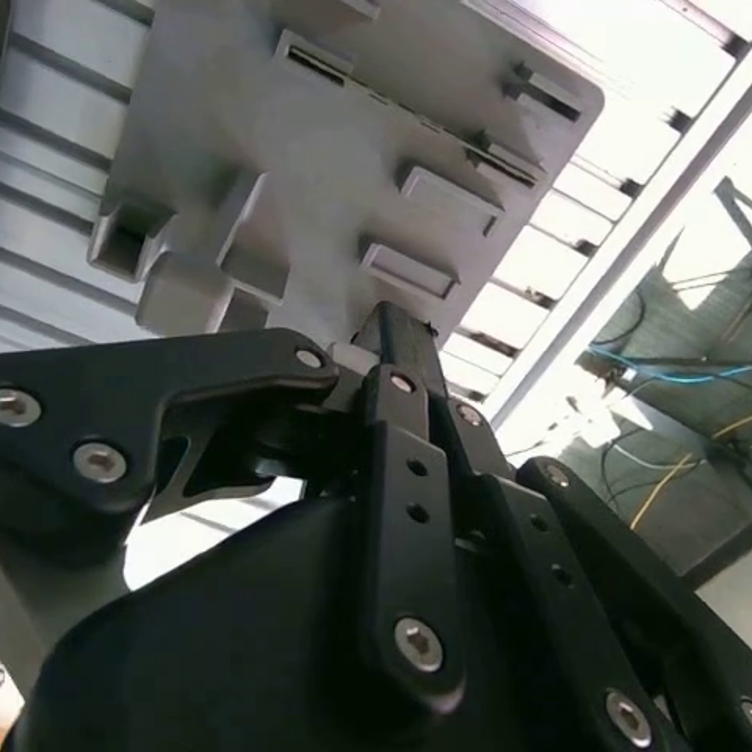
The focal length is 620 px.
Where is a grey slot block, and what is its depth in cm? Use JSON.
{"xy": [423, 187], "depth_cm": 32.6}
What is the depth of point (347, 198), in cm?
34.0
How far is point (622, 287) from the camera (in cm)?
37.5
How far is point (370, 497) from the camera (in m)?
0.085
